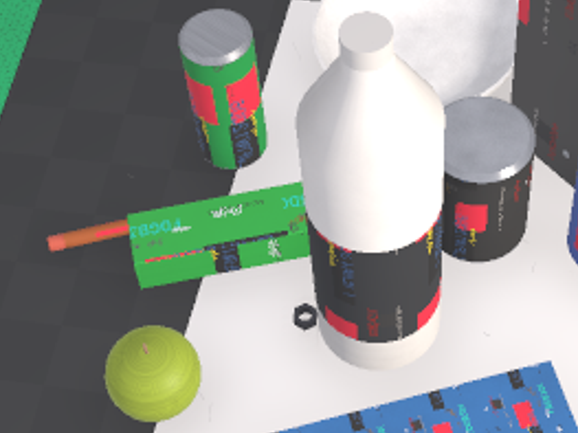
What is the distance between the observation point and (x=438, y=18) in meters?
1.201

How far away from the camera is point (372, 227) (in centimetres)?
87.8

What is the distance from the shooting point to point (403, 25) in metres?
1.200

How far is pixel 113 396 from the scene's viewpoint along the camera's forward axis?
0.993 m

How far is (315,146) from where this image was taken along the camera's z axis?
84.4 centimetres

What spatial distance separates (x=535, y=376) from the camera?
1.001 metres

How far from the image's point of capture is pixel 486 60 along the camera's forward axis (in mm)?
1167

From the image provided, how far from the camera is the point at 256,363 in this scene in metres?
1.041
